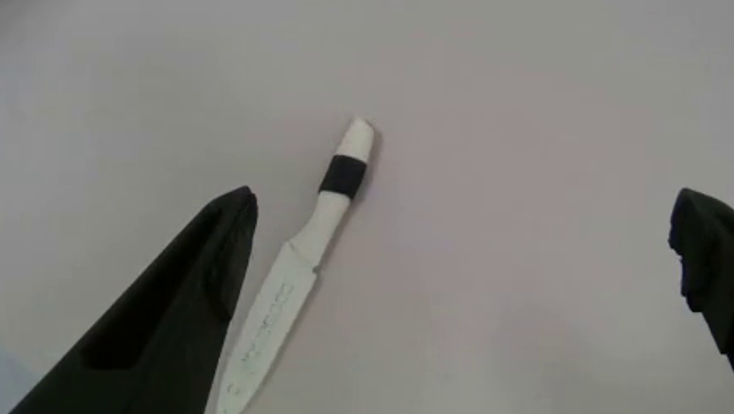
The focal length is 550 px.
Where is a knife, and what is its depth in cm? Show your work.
Position in the image: (296, 272)
Edges: (272, 266), (312, 288)
Size in pixels = √((312 − 272)² + (288 − 266)²) = 46 px
Real size ≈ 2.7 cm
Depth = focal length × real size ÷ size in pixels = 550 × 2.7 ÷ 46 = 32.3 cm
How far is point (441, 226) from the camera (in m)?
0.332
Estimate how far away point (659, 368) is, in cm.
30.7
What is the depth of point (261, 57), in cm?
36.4
